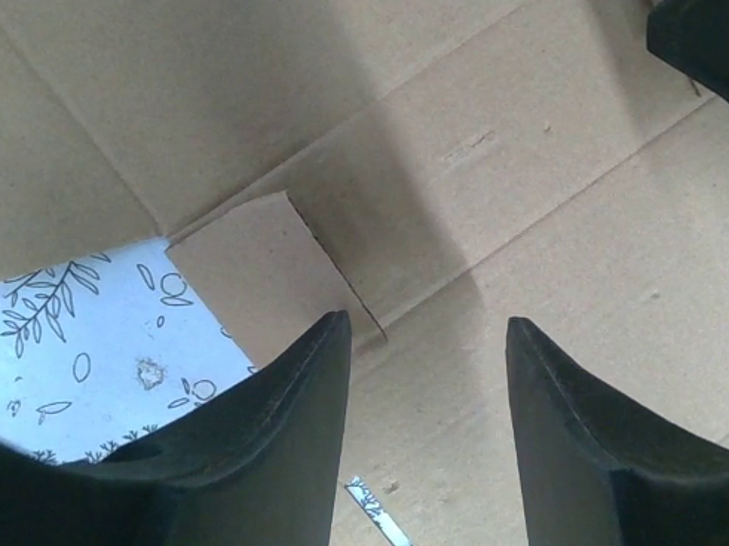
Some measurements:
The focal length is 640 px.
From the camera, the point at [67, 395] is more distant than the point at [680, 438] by 0.093 metres.
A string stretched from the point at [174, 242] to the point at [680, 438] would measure 0.125 metres.
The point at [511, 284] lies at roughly 0.173 metres from the camera.
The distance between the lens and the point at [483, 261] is 0.171 metres.
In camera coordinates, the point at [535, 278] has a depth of 0.173 metres.
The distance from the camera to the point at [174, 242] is 0.163 metres.
